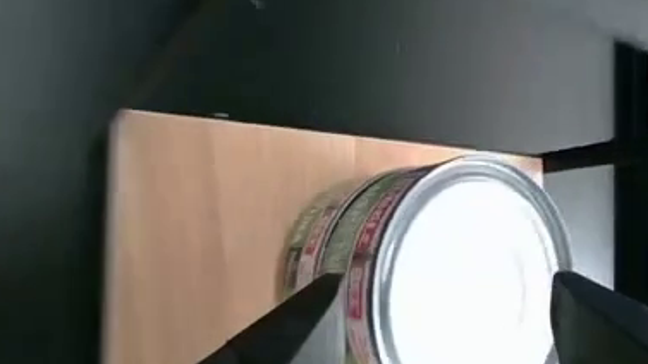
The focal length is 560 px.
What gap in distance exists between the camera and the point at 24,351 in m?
0.212

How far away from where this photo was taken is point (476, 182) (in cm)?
17.2

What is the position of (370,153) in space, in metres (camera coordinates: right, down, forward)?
(0.020, -0.012, 0.233)

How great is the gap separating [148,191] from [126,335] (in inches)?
1.84

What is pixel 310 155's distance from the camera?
0.221 meters

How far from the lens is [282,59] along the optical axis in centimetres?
26.9

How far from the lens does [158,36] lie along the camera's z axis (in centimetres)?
24.5

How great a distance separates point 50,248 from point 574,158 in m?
0.228

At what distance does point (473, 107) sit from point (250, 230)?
17.2cm

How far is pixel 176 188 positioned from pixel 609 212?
0.301 m

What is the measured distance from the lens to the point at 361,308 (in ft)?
0.510

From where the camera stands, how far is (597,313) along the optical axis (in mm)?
80

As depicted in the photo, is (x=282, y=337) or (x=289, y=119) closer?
(x=282, y=337)

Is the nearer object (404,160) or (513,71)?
(404,160)

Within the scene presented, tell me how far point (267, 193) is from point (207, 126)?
3.2 cm

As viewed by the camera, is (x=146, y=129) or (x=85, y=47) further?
(x=85, y=47)

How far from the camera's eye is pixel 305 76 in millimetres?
274

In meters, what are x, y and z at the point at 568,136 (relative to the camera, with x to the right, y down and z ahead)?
(0.162, -0.031, 0.356)

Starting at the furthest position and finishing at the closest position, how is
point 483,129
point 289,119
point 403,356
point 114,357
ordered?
1. point 483,129
2. point 289,119
3. point 114,357
4. point 403,356

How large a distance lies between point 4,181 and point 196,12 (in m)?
0.100

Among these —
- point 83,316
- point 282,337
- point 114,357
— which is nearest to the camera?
point 282,337

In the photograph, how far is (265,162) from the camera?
21.3cm

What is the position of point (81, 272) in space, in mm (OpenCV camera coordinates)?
(-90, 34, 223)
